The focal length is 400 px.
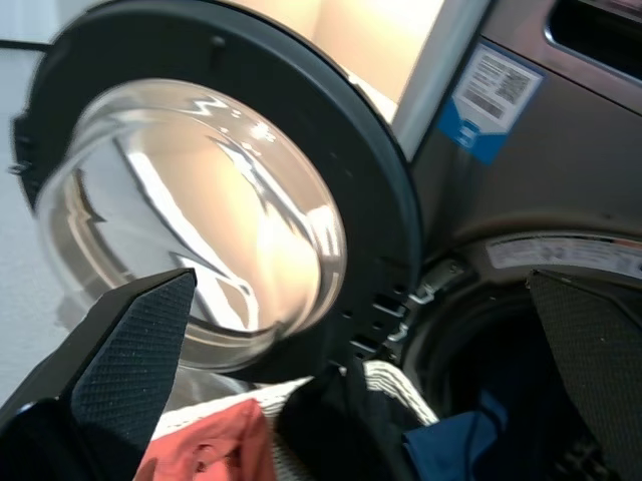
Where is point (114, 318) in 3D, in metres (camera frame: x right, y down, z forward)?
(-0.040, 0.015, 0.077)

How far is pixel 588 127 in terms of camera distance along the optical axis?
0.248 meters

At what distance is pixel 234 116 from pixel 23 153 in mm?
262

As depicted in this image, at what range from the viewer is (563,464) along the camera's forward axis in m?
0.354

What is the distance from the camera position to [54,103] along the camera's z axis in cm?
34.2

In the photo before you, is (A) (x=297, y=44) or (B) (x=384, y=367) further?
(B) (x=384, y=367)

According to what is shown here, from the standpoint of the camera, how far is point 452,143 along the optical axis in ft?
1.065

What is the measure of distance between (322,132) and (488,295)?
0.199 metres

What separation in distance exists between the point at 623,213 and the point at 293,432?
302 mm

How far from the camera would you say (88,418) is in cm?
6.6

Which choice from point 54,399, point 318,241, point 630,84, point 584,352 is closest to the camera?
point 54,399

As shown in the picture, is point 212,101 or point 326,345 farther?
point 326,345

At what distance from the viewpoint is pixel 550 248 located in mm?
286

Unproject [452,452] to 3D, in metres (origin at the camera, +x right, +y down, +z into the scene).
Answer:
(0.126, 0.193, 0.361)

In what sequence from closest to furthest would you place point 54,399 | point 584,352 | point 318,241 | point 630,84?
point 54,399
point 584,352
point 630,84
point 318,241

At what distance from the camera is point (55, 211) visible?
370mm

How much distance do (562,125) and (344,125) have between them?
0.481 ft

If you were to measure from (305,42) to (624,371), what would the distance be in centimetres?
26.1

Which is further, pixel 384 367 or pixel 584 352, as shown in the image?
pixel 384 367

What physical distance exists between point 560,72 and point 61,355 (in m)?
0.305

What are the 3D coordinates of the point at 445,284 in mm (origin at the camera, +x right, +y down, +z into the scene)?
(123, 38, 374)

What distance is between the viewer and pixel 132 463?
0.253 feet

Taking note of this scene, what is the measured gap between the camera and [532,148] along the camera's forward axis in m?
0.277
